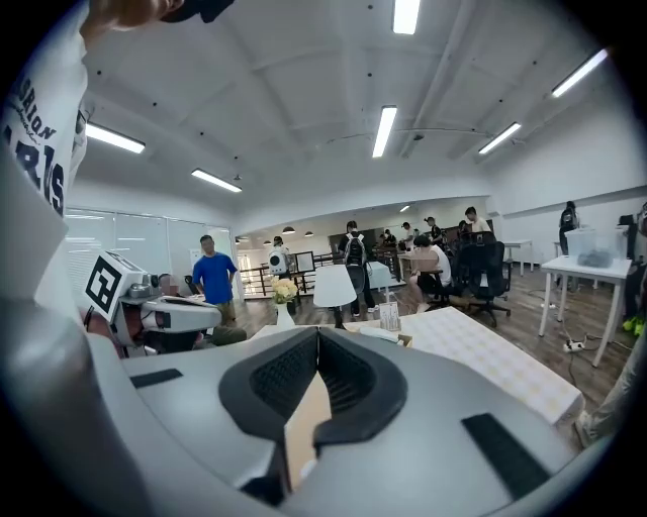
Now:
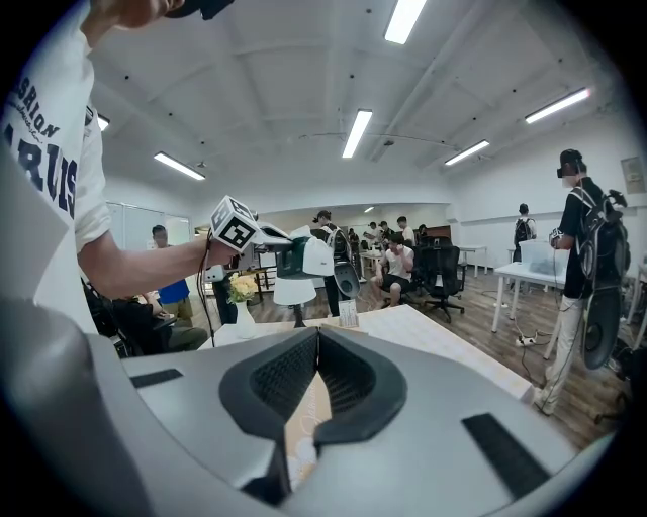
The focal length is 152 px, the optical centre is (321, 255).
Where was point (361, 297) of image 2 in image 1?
[400, 300]
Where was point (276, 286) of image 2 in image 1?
[315, 289]
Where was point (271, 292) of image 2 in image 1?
[309, 295]
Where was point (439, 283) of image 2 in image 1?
[484, 283]
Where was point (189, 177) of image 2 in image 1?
[226, 190]
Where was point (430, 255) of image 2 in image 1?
[473, 253]
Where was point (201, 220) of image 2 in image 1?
[241, 229]
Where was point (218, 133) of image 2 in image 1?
[250, 147]
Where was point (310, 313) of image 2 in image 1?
[349, 316]
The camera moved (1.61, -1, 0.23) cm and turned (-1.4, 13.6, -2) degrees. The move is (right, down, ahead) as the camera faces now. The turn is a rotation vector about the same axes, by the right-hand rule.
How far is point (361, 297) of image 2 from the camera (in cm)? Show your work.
Same point in image 1: (400, 300)
Lens distortion: too large to triangulate
Depth ≈ 307.8 cm
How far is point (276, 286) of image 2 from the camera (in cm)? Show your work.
Same point in image 1: (315, 289)
Lens distortion: small
Without the rotation = (315, 289) rotated by (1.4, -13.6, 2) degrees = (277, 285)
Disparity in x = 277 - 276 = 1 px, too small to triangulate
Depth ≈ 72.9 cm
